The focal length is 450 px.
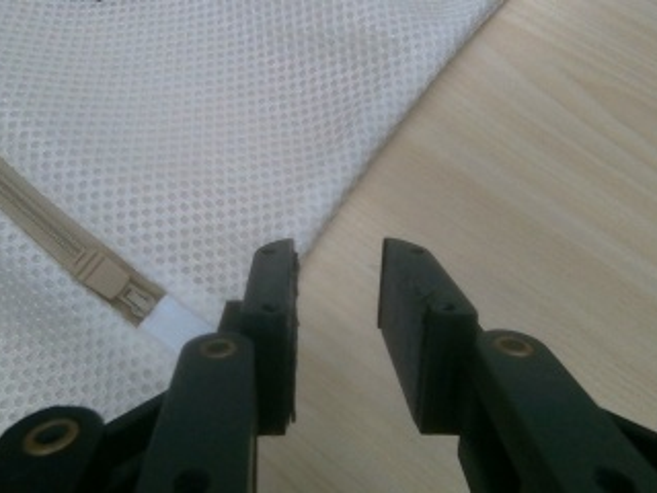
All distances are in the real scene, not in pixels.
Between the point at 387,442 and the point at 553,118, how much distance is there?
0.133 m

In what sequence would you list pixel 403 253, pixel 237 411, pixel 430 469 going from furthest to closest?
pixel 430 469 → pixel 403 253 → pixel 237 411

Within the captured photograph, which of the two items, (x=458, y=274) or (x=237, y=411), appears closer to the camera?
(x=237, y=411)

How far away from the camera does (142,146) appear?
160 millimetres

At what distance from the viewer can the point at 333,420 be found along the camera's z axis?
14.0 centimetres

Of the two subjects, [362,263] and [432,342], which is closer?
[432,342]

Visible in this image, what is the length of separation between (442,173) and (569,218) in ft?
0.155

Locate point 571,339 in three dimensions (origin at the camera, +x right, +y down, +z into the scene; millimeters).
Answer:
(80, 31, 153)

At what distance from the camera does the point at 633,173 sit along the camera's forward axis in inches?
6.71

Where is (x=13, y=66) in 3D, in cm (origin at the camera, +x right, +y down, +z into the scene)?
(-12.5, -7.2, 16.7)

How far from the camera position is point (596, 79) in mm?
180

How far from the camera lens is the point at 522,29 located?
185 millimetres

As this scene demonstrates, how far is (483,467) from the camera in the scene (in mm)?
66

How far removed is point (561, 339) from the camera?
152 millimetres

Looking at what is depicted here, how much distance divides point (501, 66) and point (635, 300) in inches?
3.87

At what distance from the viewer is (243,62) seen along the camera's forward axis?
0.575ft

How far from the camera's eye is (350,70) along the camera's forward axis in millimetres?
175

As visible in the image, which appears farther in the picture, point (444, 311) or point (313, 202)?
point (313, 202)

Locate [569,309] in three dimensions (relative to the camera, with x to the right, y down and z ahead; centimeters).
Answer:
(8.1, 2.1, 15.5)

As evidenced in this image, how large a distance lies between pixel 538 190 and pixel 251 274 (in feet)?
0.403

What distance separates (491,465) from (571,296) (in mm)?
111

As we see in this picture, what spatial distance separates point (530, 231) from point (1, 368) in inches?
6.86

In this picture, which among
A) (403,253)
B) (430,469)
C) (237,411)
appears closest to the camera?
(237,411)
